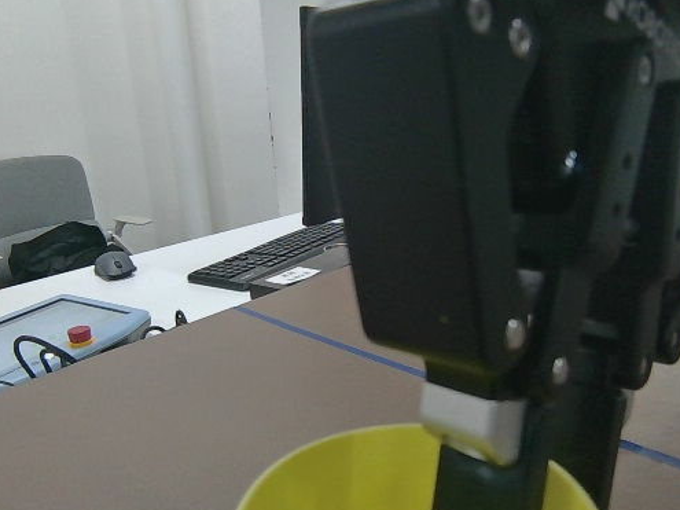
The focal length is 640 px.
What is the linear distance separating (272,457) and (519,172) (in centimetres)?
38.1

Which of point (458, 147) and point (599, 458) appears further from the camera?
point (599, 458)

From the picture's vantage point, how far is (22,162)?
2.266 m

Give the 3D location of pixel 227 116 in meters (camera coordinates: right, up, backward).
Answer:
(-0.419, 0.517, -2.424)

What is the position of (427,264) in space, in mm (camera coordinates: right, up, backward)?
(15, -2, -110)

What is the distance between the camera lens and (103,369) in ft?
2.036

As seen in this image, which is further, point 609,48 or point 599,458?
point 599,458

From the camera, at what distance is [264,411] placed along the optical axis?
0.521 meters

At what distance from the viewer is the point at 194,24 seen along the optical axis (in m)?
2.408

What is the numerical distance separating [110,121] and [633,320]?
2680mm

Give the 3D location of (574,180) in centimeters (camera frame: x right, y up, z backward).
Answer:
(4.6, 1.4, -12.3)

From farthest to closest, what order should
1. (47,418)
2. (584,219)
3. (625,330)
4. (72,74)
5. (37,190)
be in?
(72,74) > (37,190) > (47,418) > (625,330) > (584,219)

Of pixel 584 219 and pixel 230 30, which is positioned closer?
pixel 584 219

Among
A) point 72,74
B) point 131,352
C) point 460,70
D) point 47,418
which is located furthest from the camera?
point 72,74

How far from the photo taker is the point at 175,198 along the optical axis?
265.7 centimetres

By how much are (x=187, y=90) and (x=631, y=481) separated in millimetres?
2373

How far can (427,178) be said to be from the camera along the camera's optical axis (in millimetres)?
103

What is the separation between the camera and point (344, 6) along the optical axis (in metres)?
0.102

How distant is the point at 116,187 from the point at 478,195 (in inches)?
107.00

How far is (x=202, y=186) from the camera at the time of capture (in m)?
2.608

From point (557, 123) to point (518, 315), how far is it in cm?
3.6

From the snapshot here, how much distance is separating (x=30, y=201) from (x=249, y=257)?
1.354 m

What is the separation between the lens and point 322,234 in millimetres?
1414
